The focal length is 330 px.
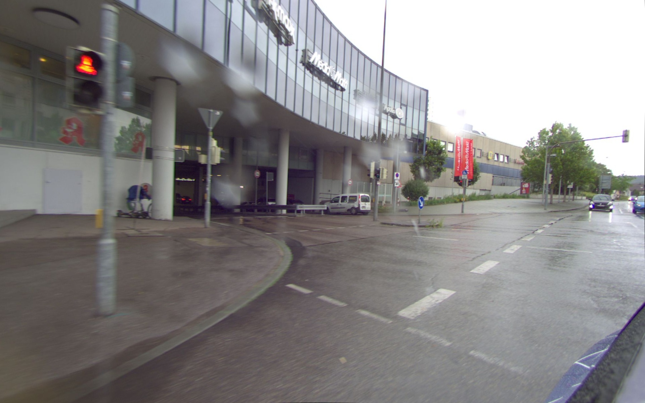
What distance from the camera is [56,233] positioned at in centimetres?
783

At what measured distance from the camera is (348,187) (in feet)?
107

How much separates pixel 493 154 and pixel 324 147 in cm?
4216

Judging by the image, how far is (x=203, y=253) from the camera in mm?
6997

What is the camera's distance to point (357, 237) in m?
10.6

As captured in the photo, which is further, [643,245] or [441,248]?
[643,245]

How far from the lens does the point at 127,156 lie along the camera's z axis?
13929mm

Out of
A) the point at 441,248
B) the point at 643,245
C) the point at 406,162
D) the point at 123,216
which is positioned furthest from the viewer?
the point at 406,162

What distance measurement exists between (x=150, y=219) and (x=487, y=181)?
61990mm

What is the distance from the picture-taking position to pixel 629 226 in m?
15.7

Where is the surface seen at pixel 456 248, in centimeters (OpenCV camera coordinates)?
(368, 129, 888)

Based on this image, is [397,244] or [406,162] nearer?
[397,244]

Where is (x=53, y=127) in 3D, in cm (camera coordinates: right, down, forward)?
(-882, -224, 1111)

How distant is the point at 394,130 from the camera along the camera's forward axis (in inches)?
1286

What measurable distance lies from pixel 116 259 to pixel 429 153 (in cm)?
3785

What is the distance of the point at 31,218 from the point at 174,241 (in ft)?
15.6

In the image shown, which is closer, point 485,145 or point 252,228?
point 252,228

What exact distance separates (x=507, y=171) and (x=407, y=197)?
4014 centimetres

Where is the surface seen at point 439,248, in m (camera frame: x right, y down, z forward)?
(3.19, 1.29, 8.75)

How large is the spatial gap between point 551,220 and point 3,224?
74.8ft

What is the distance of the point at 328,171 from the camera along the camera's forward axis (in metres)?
37.7

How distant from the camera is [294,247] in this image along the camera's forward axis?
8294 mm

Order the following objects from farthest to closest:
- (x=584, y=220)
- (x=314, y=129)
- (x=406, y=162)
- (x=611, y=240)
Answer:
(x=406, y=162), (x=314, y=129), (x=584, y=220), (x=611, y=240)
